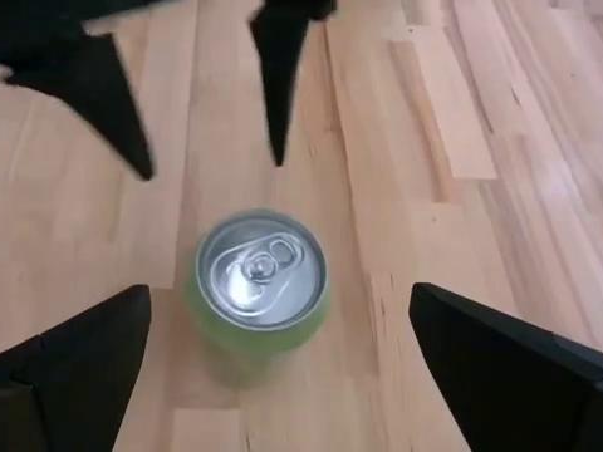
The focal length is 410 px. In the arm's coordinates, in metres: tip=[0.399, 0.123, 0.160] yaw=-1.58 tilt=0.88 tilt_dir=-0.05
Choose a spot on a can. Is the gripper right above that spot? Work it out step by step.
Can: at (256, 288)
Spot straight below the gripper: (249, 392)
Gap right in the picture ≈ -0.003 m
Gap up in the picture ≈ 0.023 m
Picture right, in the arm's axes = (cos(yaw), sin(yaw)) = (cos(-1.58), sin(-1.58)) = (-0.009, -1.000)
Picture up, in the arm's axes = (-sin(yaw), cos(yaw)) = (1.000, -0.009)
Move = gap right * picture right + gap up * picture up = -0.003 * (-0.009, -1.000) + 0.023 * (1.000, -0.009) = (0.023, 0.003) m
New position = tip + move = (0.399, 0.123) + (0.023, 0.003) = (0.422, 0.126) m
Distance to move = sqrt(0.023^2 + 0.003^2) = 0.023 m
Lined up (within 0.02 m)? 0.023 >= 0.02, so no
